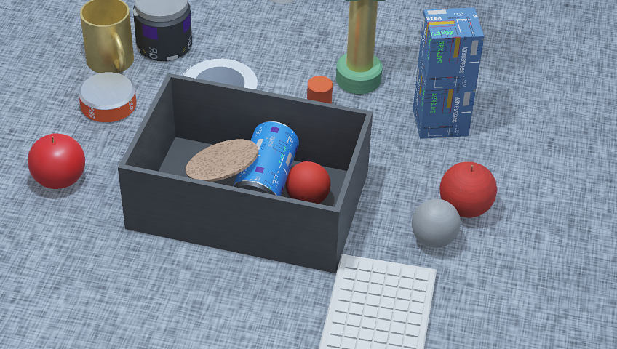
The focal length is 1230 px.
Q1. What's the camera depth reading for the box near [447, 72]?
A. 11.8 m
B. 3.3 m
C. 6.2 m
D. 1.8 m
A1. D

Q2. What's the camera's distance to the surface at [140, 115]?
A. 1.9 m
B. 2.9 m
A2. A

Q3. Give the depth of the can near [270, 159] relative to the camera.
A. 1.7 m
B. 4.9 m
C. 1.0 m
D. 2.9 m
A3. A

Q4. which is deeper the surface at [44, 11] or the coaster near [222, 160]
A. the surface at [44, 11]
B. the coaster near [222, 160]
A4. A

